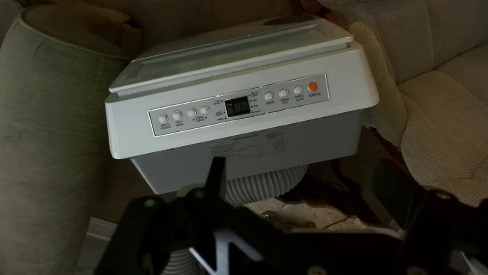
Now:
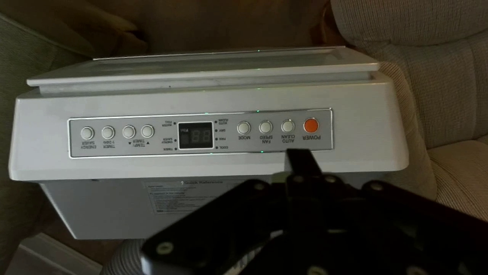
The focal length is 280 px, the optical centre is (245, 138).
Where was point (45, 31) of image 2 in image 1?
[91, 45]
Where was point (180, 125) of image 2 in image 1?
[225, 101]
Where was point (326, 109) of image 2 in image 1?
[321, 74]
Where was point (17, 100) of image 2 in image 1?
[106, 104]
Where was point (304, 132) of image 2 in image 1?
[309, 91]
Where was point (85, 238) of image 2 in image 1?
[164, 192]
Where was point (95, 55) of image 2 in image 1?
[128, 56]
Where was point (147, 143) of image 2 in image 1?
[205, 118]
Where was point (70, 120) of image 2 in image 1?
[149, 111]
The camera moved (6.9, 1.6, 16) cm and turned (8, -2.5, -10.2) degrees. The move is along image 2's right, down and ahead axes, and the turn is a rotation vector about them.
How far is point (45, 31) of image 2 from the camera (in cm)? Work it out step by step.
In image 1: (91, 45)
Lens distortion: small
Corrected for the turn = (91, 45) rotated by (-8, 2.5, 10.2) degrees = (127, 65)
Parallax in x = 127 - 45 = 82 px
Pixels from centre = 127 - 245 = -118 px
Depth = (focal length * move right - pixels from centre * move ahead) / parallax = (280 * 6.9 - (-118) * 16) / 82 = (1932 - (-1888)) / 82 = 3820 / 82 = 46.6 cm
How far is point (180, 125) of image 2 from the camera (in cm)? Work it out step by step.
In image 1: (225, 101)
Lens distortion: small
Corrected for the turn = (225, 101) rotated by (-8, 2.5, 10.2) degrees = (241, 138)
Parallax in x = 241 - 180 = 61 px
Pixels from centre = 241 - 245 = -4 px
Depth = (focal length * move right - pixels from centre * move ahead) / parallax = (280 * 6.9 - (-4) * 16) / 61 = (1932 - (-64)) / 61 = 1996 / 61 = 32.7 cm
